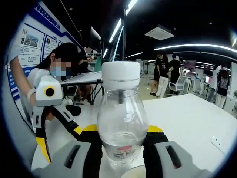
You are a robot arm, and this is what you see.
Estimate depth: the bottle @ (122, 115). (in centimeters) Depth: 5.9 centimeters.
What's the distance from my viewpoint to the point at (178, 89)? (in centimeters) Roughly 216.9 centimeters from the viewpoint.
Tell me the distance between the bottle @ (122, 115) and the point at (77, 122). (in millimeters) roughly 274 millimeters
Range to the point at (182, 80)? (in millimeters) The point at (182, 80) sits about 2087 millimeters away.
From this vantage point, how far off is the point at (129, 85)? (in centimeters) Somewhere near 5.7 centimeters.
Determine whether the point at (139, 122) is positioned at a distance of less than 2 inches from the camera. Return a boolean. false
